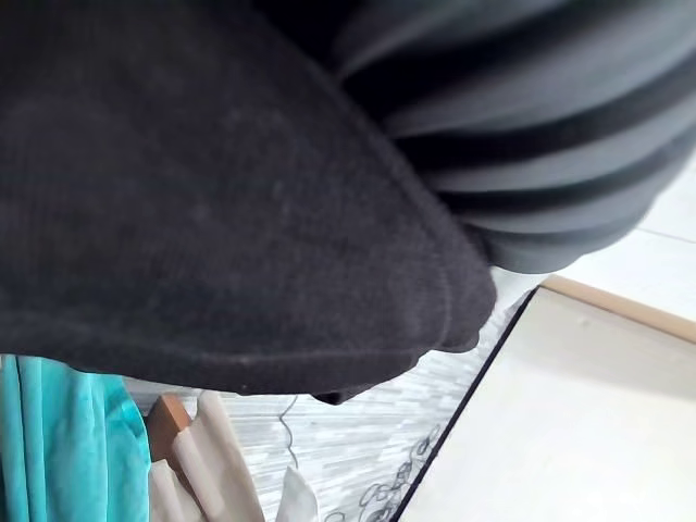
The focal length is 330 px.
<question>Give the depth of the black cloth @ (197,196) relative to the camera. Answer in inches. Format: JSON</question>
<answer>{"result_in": 2.4}</answer>
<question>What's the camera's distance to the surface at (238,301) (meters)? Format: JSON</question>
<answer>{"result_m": 0.066}</answer>
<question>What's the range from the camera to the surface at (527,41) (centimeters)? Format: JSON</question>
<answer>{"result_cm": 4.6}</answer>
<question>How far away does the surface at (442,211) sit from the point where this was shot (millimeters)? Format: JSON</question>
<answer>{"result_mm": 76}</answer>
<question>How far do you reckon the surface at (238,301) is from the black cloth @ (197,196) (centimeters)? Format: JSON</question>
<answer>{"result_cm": 2.1}</answer>
